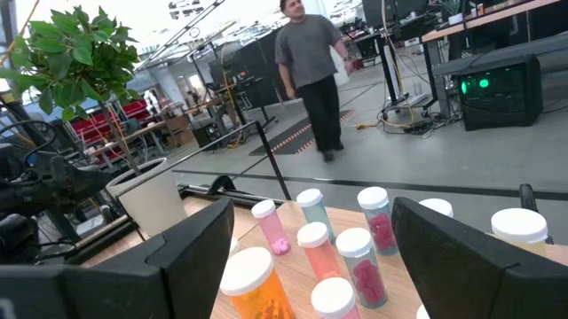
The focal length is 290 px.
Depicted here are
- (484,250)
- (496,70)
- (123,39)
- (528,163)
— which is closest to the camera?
(484,250)

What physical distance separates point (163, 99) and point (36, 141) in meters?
4.001

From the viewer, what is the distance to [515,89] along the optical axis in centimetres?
212.0

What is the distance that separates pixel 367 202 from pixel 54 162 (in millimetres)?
587

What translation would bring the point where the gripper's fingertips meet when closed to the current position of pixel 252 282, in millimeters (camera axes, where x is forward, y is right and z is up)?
(98, -37, -68)

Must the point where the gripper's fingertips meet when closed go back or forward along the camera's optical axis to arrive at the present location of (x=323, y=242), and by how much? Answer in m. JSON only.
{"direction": "forward", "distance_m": 0.131}

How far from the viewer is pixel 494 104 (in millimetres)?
2240

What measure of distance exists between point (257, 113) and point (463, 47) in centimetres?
378.7

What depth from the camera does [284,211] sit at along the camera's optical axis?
1.362 feet

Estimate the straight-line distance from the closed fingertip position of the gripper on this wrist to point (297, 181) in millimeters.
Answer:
2629

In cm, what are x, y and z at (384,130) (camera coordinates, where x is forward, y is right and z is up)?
(312.0, 104.2, 33.8)

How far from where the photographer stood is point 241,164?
3.894 metres

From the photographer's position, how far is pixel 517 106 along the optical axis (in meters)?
2.144

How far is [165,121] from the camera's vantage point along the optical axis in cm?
483.5

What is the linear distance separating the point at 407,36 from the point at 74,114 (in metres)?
2.995

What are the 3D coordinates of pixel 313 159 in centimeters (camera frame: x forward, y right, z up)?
(309.0, 27.0, 3.0)

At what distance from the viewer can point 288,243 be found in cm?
33.7

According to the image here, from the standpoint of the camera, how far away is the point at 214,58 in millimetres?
5317

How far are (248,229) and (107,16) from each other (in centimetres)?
47.0

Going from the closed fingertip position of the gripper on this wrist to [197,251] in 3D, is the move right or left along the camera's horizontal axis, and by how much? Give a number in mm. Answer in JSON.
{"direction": "left", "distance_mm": 34}

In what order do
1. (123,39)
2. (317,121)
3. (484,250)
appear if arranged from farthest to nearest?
(317,121), (123,39), (484,250)

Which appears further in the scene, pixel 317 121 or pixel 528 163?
pixel 317 121

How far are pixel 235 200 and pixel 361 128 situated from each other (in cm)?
305.9

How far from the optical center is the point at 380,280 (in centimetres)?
22.2

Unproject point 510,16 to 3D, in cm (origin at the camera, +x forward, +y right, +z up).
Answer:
(213.8, 166.6, 109.4)

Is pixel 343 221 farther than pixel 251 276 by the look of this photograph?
Yes

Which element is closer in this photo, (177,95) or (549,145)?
(549,145)
